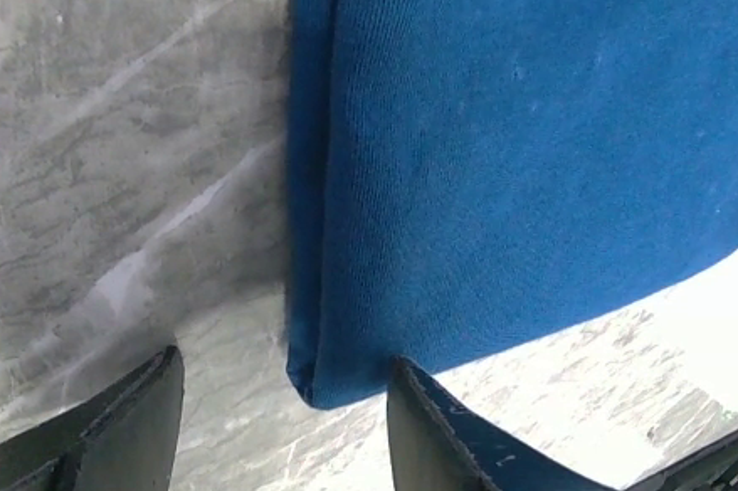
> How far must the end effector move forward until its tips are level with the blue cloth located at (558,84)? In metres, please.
0.048
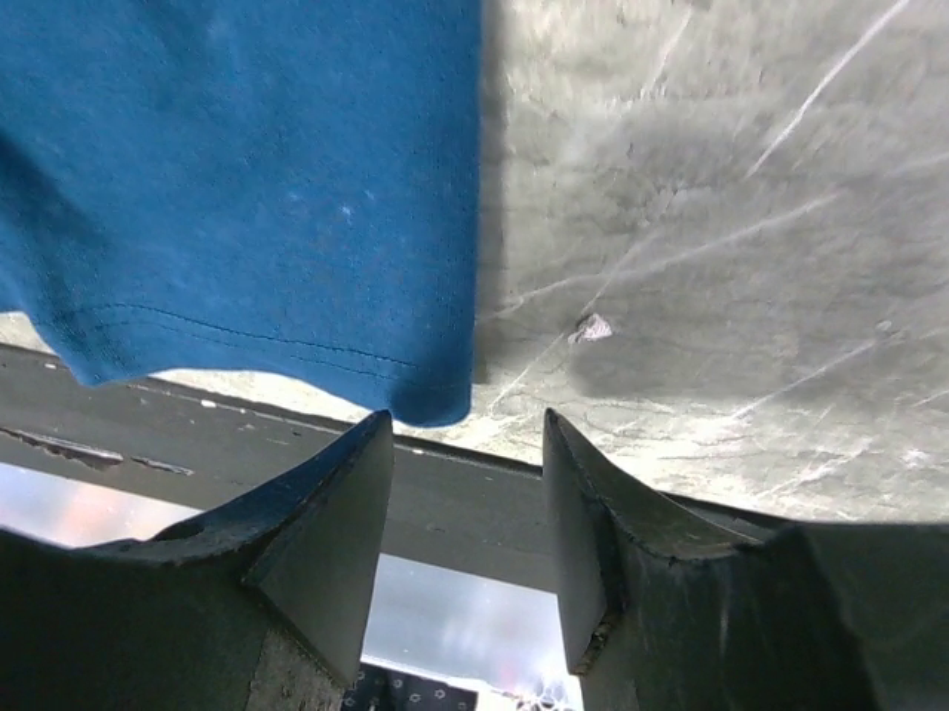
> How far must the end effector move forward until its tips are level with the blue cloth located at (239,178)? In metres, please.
0.014
